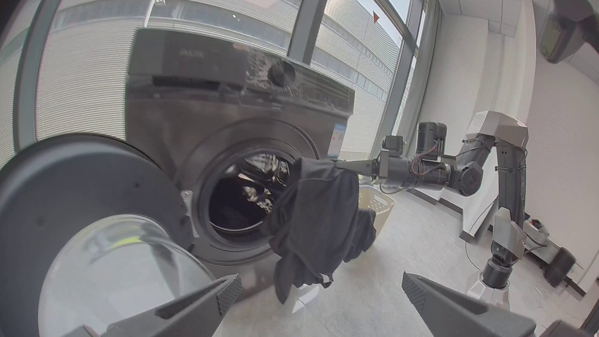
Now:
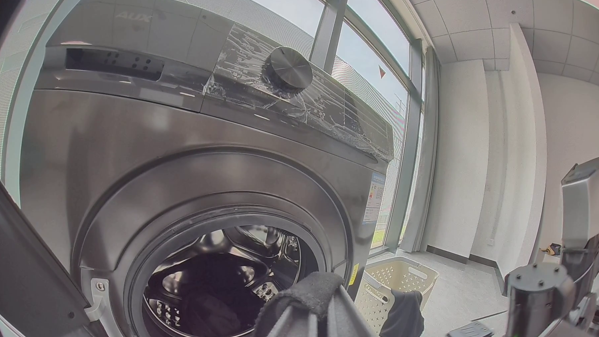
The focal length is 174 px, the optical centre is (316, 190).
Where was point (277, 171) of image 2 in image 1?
[276, 128]
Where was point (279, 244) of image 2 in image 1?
[273, 170]
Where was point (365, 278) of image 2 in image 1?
hidden
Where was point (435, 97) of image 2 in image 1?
[431, 44]
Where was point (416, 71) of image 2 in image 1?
[415, 16]
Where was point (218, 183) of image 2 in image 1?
[249, 136]
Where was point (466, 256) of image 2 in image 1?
[436, 198]
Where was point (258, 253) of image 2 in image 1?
[258, 177]
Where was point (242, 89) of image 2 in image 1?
[259, 90]
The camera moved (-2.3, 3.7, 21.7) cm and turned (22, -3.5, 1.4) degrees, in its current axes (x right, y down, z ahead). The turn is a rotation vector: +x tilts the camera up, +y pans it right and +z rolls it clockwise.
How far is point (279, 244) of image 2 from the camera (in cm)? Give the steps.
In image 1: (273, 170)
Lens distortion: small
With the camera's turn undone = (273, 170) rotated by (-22, 3.5, -1.4) degrees = (283, 239)
Shift in y = 239 - 244 = -5 px, too small to triangulate
Depth by eye ≈ 59.7 cm
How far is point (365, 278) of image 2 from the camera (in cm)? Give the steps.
In image 1: hidden, so can't triangulate
Depth by eye ≈ 60.9 cm
